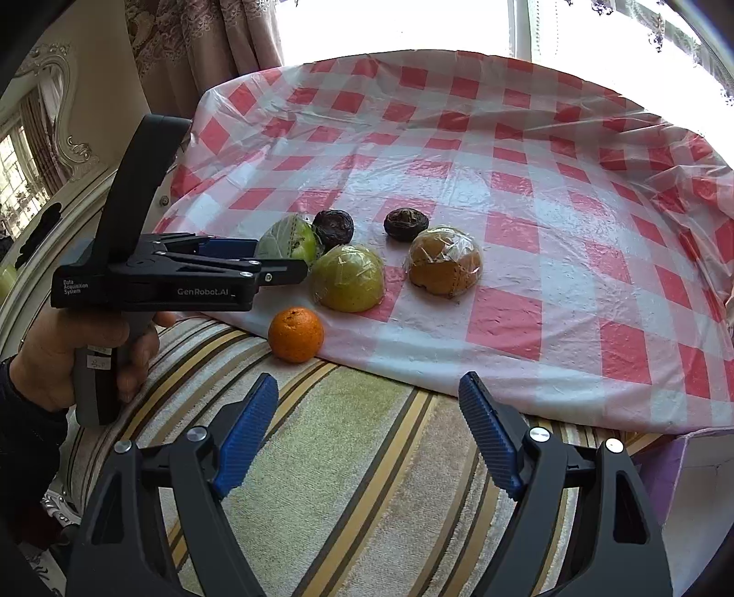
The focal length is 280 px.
Choose which is wider in reality, the orange seen at (297, 330) or the brown fruit seen at (444, 257).
=> The brown fruit.
To get to the orange seen at (297, 330), must the brown fruit seen at (444, 257) move right or left in the picture?
=> Left.
Looking through the camera, how would the striped cover seen at (368, 492) have to move, left/right, up/down and forward/back, to end up at the dark fruit seen at (406, 222)? Measure in cm.
=> Right: 3 centimetres, up: 16 centimetres, forward: 13 centimetres.
Would getting the brown fruit seen at (444, 257) to the striped cover seen at (368, 492) involve moving it closer to the camera or farther from the camera?
=> Closer.
quick one: in the image, would the brown fruit seen at (444, 257) go down or up to get to the striped cover seen at (368, 492)?
=> Down.
From the striped cover seen at (368, 492), which vertical direction in the image leads to the orange seen at (297, 330)? Say up or down.
=> Up.
